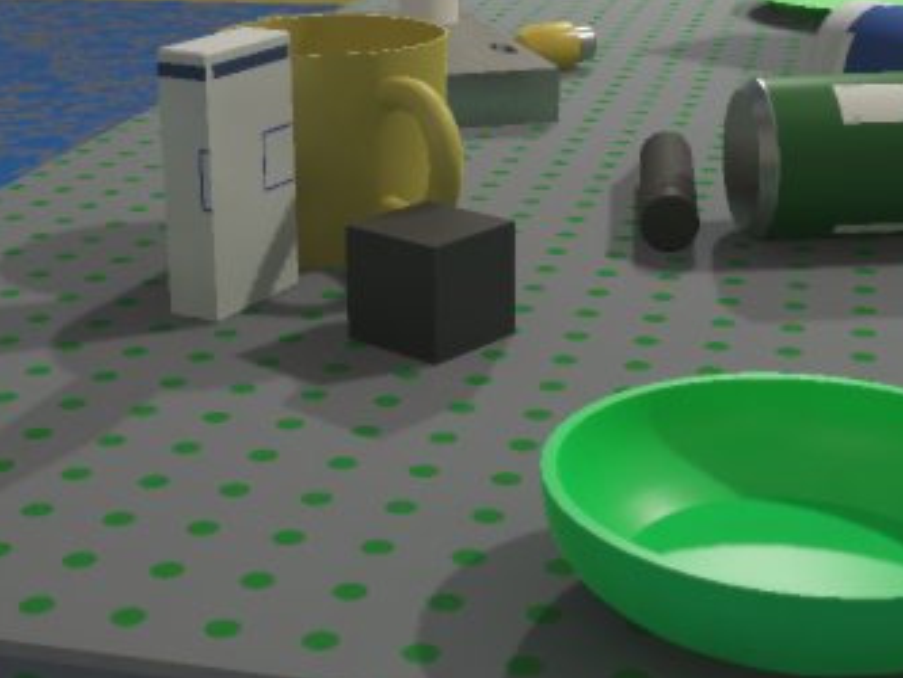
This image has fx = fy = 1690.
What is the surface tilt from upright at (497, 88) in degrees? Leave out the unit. 0
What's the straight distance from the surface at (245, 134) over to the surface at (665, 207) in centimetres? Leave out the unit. 14.1
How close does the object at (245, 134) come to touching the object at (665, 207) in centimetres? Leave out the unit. 11.1
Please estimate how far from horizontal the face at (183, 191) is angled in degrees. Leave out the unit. 90
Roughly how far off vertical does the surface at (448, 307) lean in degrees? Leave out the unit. 0
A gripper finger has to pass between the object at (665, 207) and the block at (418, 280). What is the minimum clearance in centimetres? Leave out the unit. 8.5
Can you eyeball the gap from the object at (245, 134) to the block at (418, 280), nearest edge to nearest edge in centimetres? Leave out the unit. 3.9
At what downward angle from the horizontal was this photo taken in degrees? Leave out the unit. 20
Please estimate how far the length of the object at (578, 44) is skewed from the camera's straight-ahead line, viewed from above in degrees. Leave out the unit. 59
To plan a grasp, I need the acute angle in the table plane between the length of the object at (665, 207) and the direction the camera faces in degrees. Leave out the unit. 6
